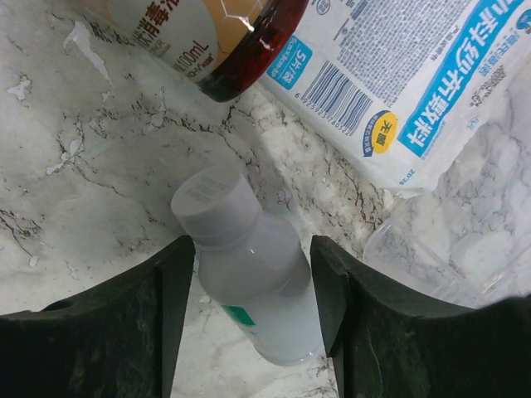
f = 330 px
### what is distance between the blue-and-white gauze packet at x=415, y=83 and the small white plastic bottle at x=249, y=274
~3.9 in.

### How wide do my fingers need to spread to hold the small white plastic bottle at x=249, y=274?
~1.7 in.

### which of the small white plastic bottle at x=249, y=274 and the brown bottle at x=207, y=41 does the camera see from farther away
The small white plastic bottle.

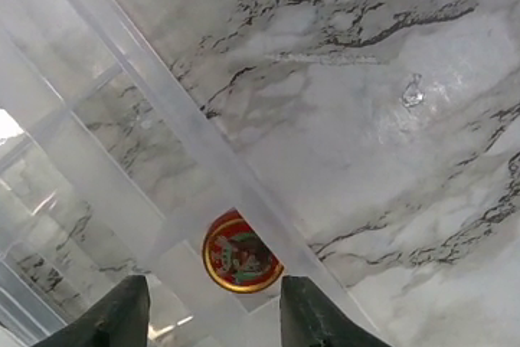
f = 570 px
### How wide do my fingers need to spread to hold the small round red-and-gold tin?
~1.0 in.

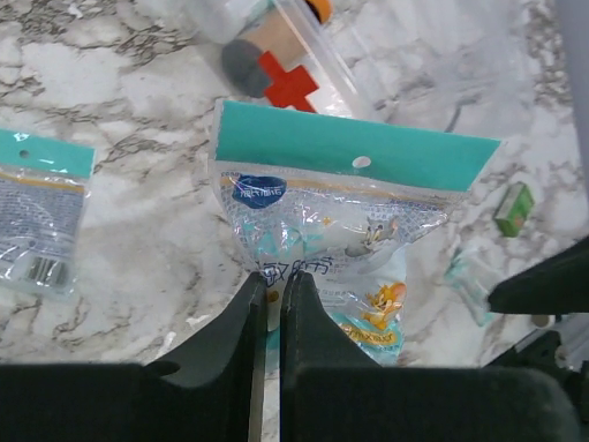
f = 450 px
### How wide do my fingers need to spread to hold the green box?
~1.4 in.

